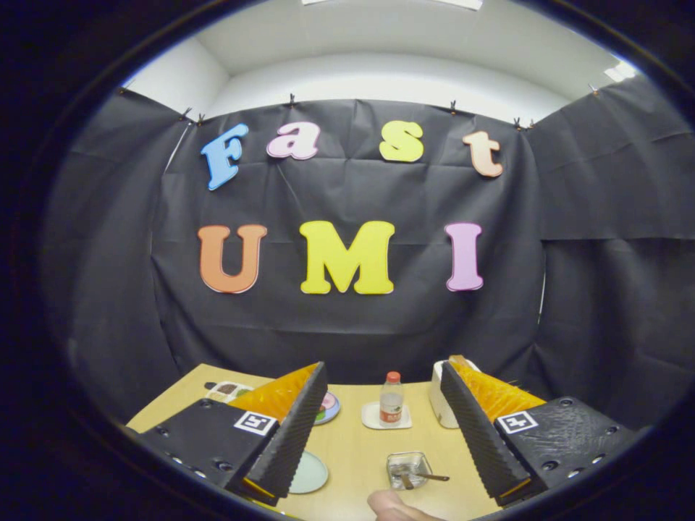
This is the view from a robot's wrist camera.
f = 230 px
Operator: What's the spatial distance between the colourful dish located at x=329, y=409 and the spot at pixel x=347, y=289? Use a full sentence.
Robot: From the colourful dish located at x=329, y=409 to the spot at pixel x=347, y=289 it is 18.4in.
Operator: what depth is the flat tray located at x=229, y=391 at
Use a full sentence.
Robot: The camera is separated from the flat tray located at x=229, y=391 by 24.1in.
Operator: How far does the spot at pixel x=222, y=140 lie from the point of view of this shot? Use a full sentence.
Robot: From the lens, the spot at pixel x=222, y=140 is about 32.4in away.
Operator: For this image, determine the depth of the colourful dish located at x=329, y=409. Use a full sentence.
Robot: Looking through the camera, the colourful dish located at x=329, y=409 is about 22.1in away.
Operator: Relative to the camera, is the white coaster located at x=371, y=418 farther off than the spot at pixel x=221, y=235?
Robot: No
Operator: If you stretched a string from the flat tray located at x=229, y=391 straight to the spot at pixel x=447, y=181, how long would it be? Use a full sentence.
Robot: Going straight from the flat tray located at x=229, y=391 to the spot at pixel x=447, y=181 covers 47.5in.
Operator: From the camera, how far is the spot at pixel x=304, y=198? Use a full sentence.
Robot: Measured from the camera, the spot at pixel x=304, y=198 is 31.7in away.
